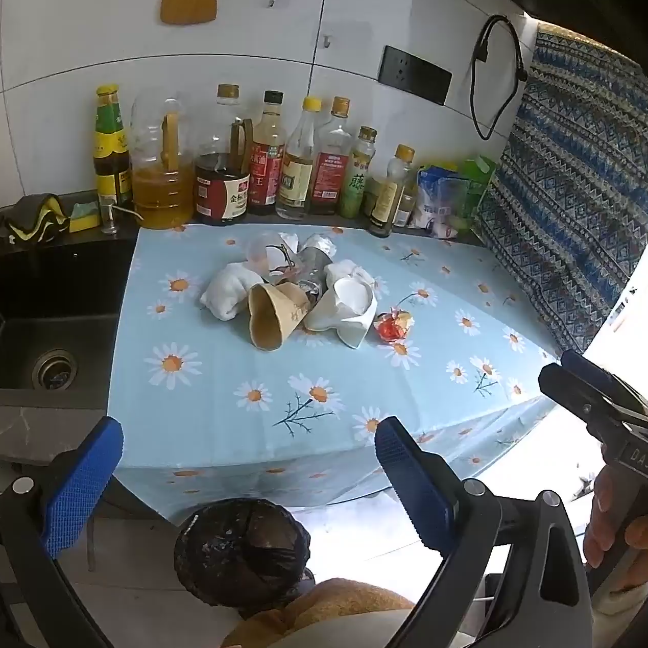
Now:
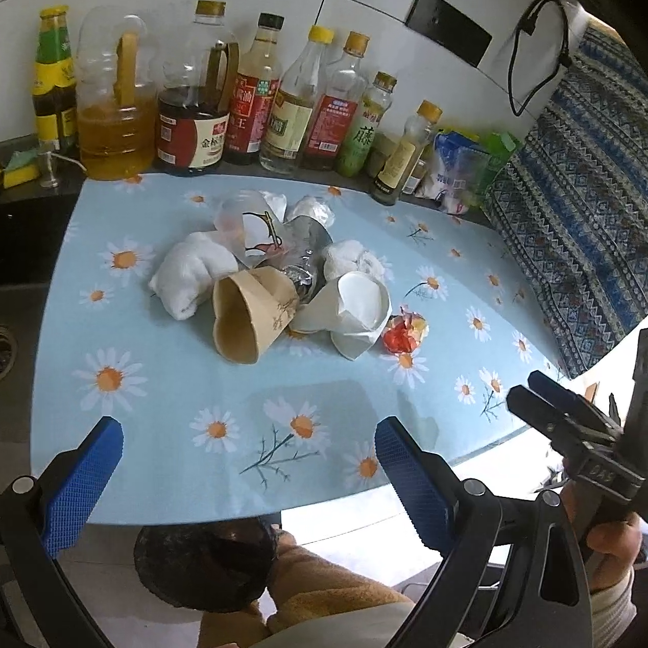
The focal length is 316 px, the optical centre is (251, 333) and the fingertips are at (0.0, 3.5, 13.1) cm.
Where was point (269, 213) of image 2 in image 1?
[284, 245]
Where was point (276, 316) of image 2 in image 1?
[293, 311]
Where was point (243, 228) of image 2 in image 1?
[266, 257]
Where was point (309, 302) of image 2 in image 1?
[317, 304]
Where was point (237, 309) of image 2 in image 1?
[266, 308]
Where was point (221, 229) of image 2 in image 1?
[250, 260]
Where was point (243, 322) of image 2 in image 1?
[271, 317]
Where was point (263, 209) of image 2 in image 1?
[280, 243]
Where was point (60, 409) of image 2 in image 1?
[134, 384]
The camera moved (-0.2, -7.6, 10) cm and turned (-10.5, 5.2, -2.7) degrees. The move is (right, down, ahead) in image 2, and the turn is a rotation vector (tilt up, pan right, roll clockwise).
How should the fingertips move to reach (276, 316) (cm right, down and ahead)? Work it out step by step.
In image 1: (293, 311)
Lens distortion: small
Corrected for the turn = (293, 311) rotated by (10.5, -5.2, 2.7) degrees = (267, 253)
Shift in y = 253 - 316 = -63 px
Pixels from centre = 253 - 333 = -80 px
Depth = (focal length * move down - pixels from centre * move ahead) / shift = (316 * (-7.6) - (-80) * 10) / (-63) = (-2401.6 - (-800)) / (-63) = -1601.6 / (-63) = 25.4 cm
Right of the camera = (x - centre x) * depth / focal length = (276 - 251) * 25.4 / 316 = 2.0 cm
Down from the camera = (y - centre y) * depth / focal length = (316 - 333) * 25.4 / 316 = -1.4 cm
Offset = (right, down, depth) - fingertips = (2.0, -1.4, 25.4) - (0.0, 3.5, 13.1) = (2.0, -4.9, 12.3) cm
Is that point where the fingertips would close? no
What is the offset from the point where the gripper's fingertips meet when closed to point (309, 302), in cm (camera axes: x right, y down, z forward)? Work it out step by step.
In image 1: (317, 304)
Lens distortion: small
Corrected for the turn = (317, 304) rotated by (10.5, -5.2, 2.7) degrees = (292, 247)
Shift in y = 247 - 302 = -55 px
Pixels from centre = 247 - 333 = -86 px
Depth = (focal length * move down - pixels from centre * move ahead) / shift = (316 * (-7.6) - (-86) * 10) / (-55) = (-2401.6 - (-860)) / (-55) = -1541.6 / (-55) = 28.0 cm
Right of the camera ≈ 5.3 cm
Down from the camera ≈ -2.8 cm
Offset = (right, down, depth) - fingertips = (5.3, -2.8, 28.0) - (0.0, 3.5, 13.1) = (5.3, -6.3, 14.9) cm
Is that point where the fingertips would close? no
